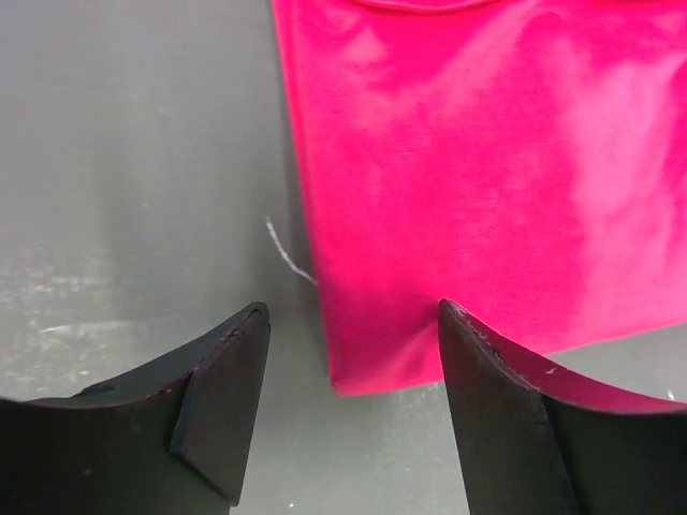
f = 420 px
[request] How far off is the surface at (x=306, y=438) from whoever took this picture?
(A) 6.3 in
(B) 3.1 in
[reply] A
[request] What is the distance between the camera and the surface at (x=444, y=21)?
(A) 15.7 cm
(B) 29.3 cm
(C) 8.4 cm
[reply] A
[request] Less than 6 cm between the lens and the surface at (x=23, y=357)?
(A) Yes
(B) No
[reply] B
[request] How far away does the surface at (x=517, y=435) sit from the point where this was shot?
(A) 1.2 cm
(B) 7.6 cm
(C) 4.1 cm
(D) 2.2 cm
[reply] B
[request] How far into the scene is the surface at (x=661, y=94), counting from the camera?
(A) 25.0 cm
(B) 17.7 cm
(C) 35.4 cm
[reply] B
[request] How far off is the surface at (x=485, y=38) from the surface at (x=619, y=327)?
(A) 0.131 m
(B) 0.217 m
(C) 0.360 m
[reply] A
